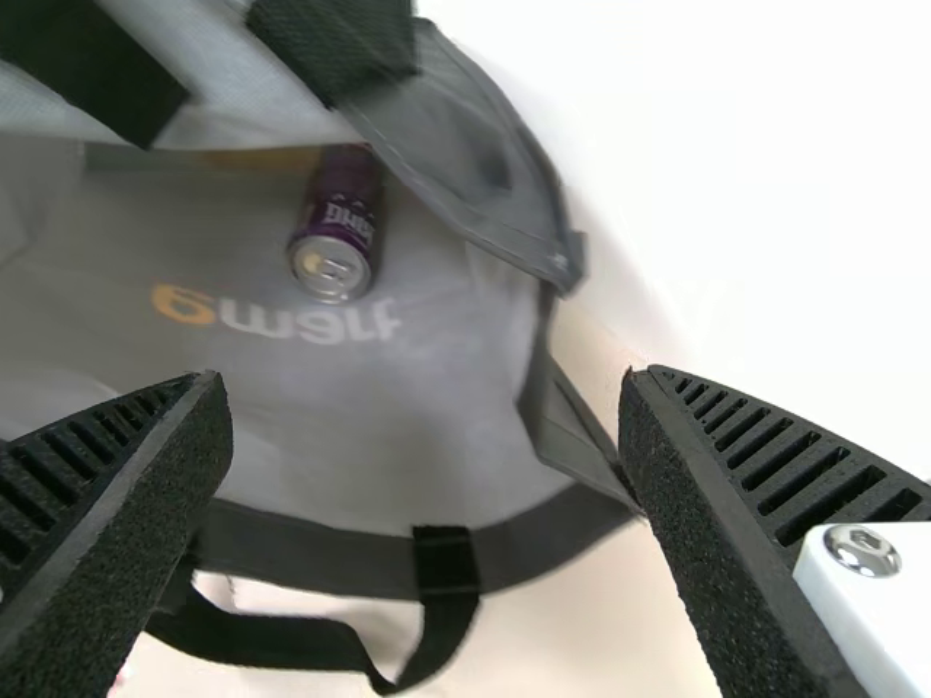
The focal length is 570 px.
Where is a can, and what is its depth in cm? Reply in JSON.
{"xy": [330, 243], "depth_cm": 37.4}
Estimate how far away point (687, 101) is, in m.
0.33
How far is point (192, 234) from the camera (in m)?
0.41
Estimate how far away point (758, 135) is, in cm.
31.1
